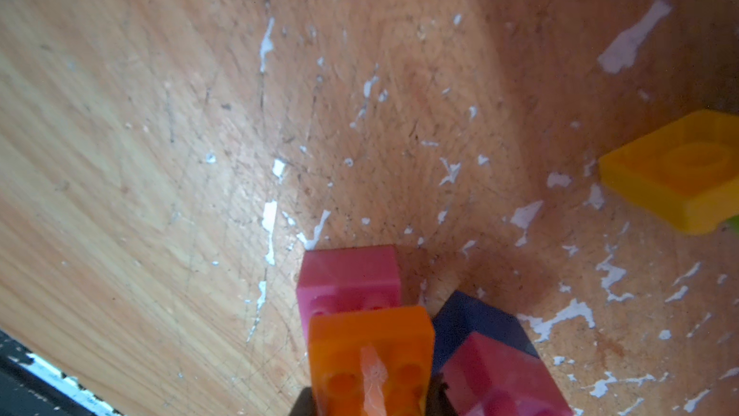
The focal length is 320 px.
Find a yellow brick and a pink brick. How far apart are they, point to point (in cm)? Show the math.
Yellow brick: at (711, 169), depth ≈ 7.8 cm
Pink brick: at (349, 274), depth ≈ 10.0 cm
Offset in the image plane ≈ 9.4 cm
Depth offset = 10.0 − 7.8 = 2.2 cm
Straight-line distance = √(offset in the image plane² + depth offset²) = √(9.4² + 2.2²) = 9.7 cm
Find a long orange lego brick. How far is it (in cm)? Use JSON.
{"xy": [370, 362], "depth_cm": 7.9}
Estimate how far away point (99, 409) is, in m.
0.144
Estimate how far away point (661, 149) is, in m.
0.092
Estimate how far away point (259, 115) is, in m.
0.091
